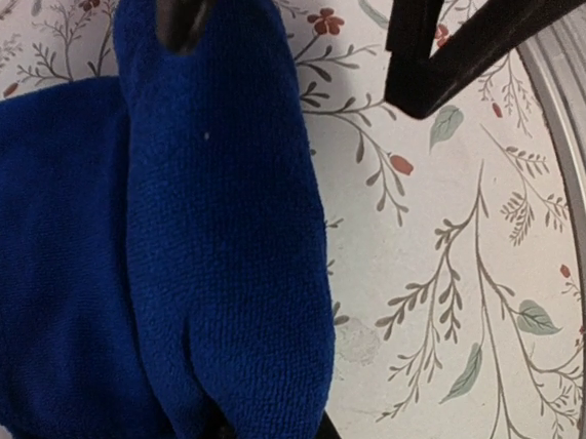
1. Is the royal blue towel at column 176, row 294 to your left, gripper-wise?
Yep
